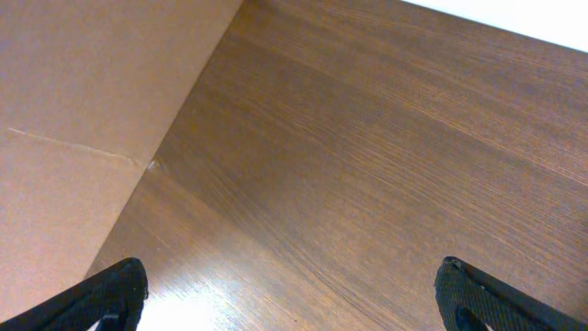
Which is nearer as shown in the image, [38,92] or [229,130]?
[38,92]

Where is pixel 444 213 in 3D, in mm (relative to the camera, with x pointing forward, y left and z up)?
(376, -189, -60)

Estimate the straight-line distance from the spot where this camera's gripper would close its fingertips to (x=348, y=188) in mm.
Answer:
332

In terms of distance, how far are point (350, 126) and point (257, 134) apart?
148mm

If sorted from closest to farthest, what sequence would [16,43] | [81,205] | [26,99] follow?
[16,43] → [26,99] → [81,205]

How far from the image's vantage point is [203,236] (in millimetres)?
477

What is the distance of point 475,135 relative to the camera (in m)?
0.382

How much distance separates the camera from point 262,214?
452mm

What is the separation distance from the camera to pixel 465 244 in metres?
0.363

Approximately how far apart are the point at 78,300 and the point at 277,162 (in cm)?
39.5

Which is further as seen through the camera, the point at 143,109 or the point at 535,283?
the point at 143,109

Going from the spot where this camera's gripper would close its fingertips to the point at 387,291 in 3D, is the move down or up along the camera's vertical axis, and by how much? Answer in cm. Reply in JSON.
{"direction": "down", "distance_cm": 12.7}

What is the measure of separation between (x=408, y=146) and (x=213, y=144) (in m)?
0.307

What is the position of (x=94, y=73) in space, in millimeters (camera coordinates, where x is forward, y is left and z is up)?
(401, 273, 127)

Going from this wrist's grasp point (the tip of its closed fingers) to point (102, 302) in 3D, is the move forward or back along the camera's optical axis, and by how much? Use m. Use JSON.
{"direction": "back", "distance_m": 0.021}

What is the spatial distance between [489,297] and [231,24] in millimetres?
572

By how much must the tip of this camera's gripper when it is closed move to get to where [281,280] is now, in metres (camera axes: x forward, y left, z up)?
(0.329, 0.018, -0.129)

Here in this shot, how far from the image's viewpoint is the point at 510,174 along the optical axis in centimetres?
36.2

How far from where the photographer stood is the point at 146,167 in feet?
1.770

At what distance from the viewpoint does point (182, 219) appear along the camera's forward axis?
49.6 centimetres

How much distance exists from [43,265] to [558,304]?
70.7 centimetres

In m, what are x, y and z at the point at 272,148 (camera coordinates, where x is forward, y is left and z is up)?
(0.467, 0.036, 0.028)

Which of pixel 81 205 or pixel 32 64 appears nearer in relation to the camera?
pixel 32 64

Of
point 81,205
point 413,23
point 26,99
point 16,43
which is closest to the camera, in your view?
point 16,43

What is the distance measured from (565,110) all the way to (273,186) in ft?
1.263

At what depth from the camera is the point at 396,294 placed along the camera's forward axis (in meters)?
0.376

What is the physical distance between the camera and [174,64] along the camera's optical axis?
491mm
